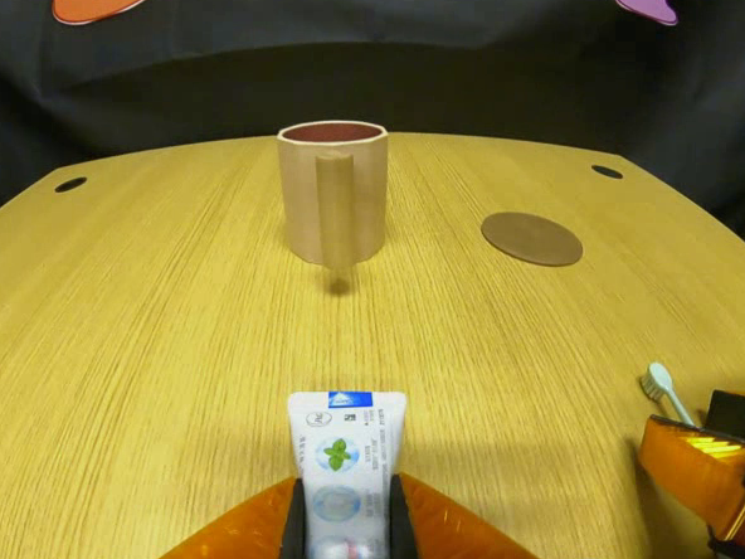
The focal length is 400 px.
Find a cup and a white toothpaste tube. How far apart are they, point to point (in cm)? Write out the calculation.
Cup: pixel (334, 151), depth ≈ 21.8 cm
White toothpaste tube: pixel (345, 422), depth ≈ 13.9 cm
Offset in the image plane ≈ 15.5 cm
Depth offset = 21.8 − 13.9 = 7.9 cm
Distance = √(offset in the image plane² + depth offset²) = √(15.5² + 7.9²) = 17.4 cm
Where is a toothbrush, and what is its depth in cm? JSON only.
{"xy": [658, 380], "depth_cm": 17.6}
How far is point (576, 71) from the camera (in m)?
0.453
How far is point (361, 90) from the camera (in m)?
0.517
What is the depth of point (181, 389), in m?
0.197
